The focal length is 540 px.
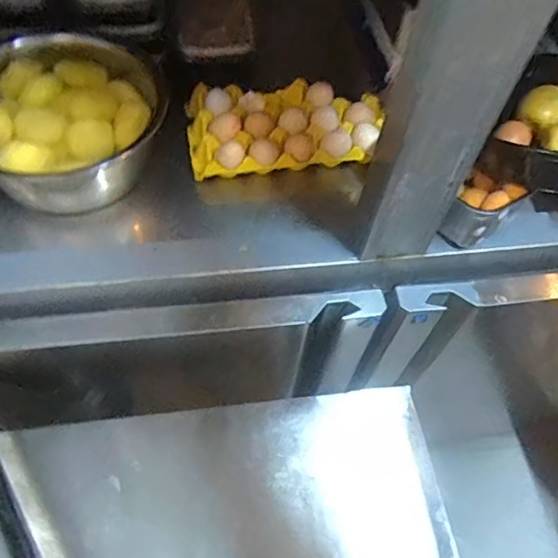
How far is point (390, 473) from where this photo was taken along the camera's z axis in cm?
80.9

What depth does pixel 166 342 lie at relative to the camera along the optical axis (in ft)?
2.19

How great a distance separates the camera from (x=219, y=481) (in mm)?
658

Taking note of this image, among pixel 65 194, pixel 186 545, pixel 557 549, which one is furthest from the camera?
pixel 557 549

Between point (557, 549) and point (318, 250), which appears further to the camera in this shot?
point (557, 549)

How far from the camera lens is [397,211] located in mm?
628

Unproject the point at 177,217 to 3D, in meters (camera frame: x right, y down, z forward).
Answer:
(-0.137, -0.083, 0.728)

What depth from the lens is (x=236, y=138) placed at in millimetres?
735

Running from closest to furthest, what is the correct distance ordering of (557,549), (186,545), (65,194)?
(186,545), (65,194), (557,549)

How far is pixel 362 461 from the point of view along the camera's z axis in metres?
0.81

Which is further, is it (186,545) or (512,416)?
(512,416)

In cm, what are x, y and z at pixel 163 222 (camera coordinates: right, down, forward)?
(-15.3, -7.5, 71.4)

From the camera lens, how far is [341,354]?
718 millimetres

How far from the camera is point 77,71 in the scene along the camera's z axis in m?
0.74

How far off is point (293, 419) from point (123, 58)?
0.55m

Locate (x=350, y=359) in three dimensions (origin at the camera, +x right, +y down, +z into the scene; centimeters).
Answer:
(9.6, 10.8, 72.0)

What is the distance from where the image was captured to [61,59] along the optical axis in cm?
73.1

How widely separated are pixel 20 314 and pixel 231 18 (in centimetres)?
56.4

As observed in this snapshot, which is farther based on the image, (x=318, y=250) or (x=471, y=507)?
(x=471, y=507)

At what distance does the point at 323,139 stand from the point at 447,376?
92.2cm

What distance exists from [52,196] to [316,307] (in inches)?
14.62

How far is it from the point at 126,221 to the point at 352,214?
0.32 meters

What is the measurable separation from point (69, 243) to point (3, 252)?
3.31 inches
